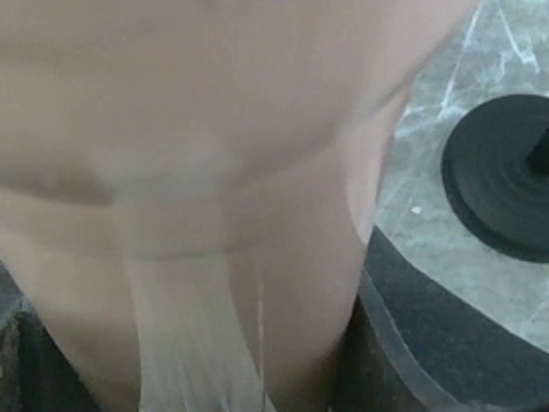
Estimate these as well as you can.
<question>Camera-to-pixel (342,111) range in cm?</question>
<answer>6.0 cm</answer>
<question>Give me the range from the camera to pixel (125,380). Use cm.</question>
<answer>9.6 cm</answer>
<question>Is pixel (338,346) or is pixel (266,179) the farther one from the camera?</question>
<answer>Pixel (338,346)</answer>
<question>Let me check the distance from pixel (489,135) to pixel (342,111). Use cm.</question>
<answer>50.1 cm</answer>
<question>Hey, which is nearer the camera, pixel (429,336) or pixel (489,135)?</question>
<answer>Pixel (429,336)</answer>
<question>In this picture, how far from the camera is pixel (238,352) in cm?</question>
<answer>9.1 cm</answer>
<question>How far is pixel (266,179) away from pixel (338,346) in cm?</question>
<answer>4.7 cm</answer>
